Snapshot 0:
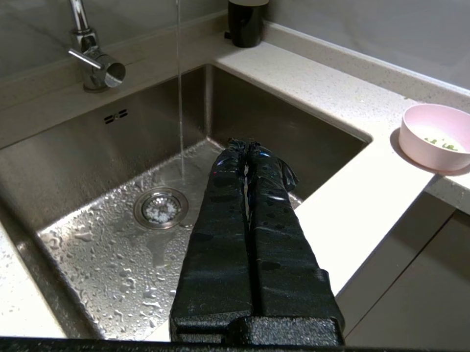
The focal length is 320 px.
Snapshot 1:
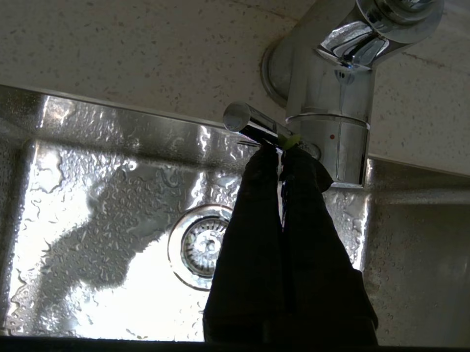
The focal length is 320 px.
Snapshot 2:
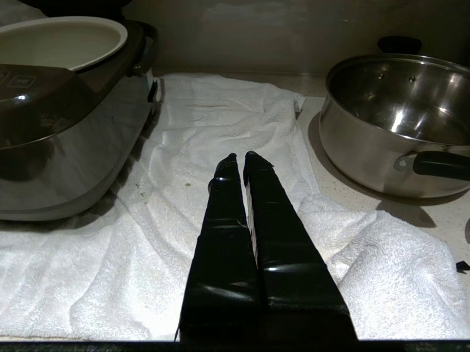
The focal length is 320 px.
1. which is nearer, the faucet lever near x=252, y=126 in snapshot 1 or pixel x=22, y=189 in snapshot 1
faucet lever near x=252, y=126 in snapshot 1
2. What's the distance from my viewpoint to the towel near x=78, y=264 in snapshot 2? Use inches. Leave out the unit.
14.1
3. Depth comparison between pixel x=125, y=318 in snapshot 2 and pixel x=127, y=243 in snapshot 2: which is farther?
pixel x=127, y=243 in snapshot 2
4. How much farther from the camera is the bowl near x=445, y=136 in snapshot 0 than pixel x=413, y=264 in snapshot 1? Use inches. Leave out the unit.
5.6
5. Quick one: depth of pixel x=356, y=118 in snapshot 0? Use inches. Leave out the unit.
22.4
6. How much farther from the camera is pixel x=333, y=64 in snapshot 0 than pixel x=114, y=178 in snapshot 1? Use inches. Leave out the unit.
11.9
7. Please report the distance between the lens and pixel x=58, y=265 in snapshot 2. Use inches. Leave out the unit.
14.1
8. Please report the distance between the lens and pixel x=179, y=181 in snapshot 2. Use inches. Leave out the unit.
17.9
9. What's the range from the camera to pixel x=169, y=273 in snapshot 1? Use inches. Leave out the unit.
16.3
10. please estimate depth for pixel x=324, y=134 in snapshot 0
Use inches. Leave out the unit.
23.5
